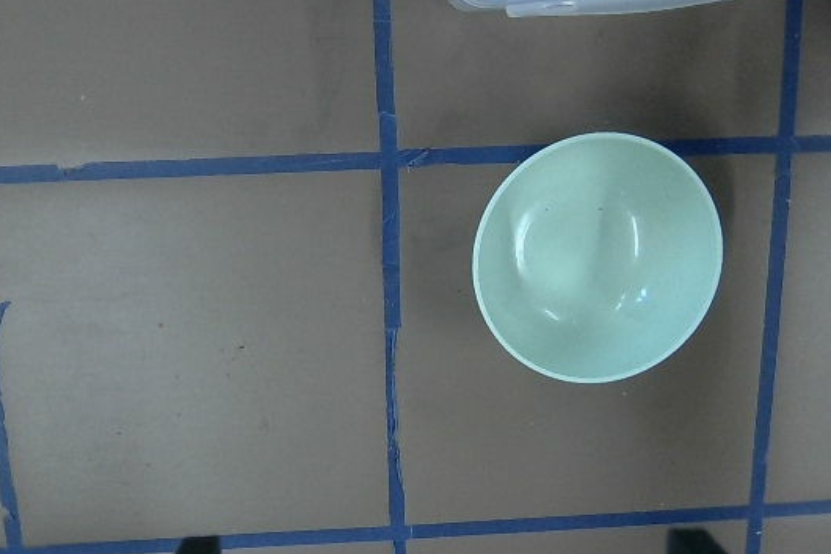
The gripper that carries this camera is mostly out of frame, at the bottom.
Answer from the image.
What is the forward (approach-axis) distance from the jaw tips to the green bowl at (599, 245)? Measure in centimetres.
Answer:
29
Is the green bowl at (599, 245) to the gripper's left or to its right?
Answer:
right
